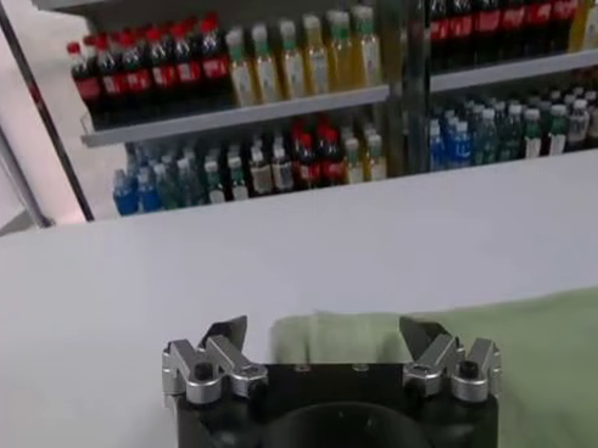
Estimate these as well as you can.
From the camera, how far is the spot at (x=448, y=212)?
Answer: About 0.355 m from the camera.
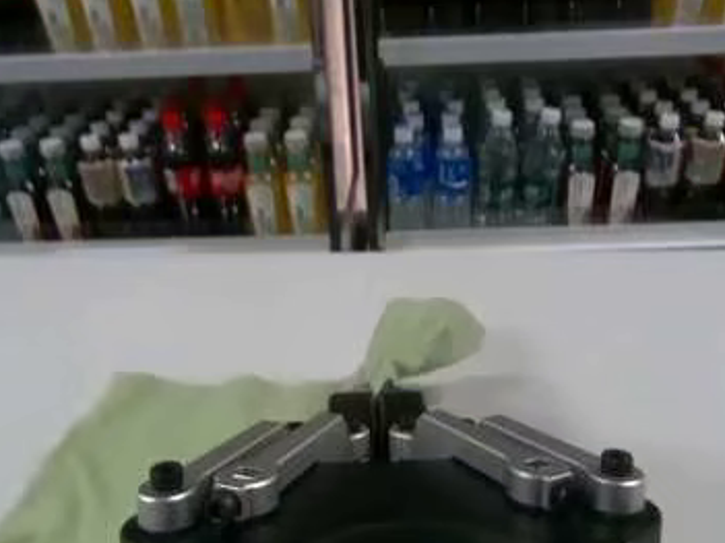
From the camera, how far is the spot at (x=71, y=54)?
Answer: About 1.112 m from the camera.
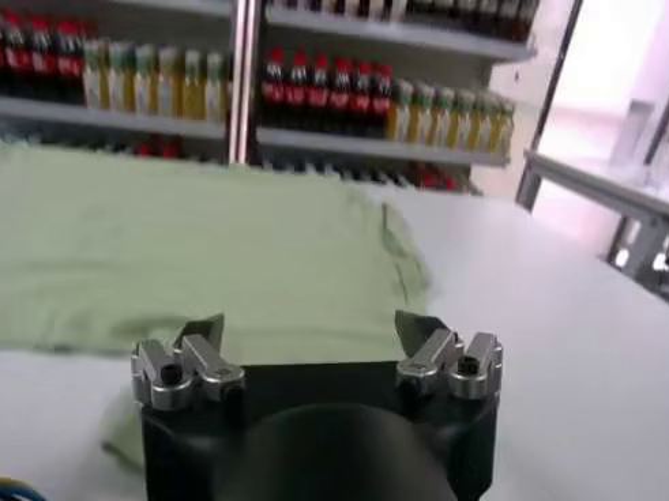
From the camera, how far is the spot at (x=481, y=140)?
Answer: About 1.557 m from the camera.
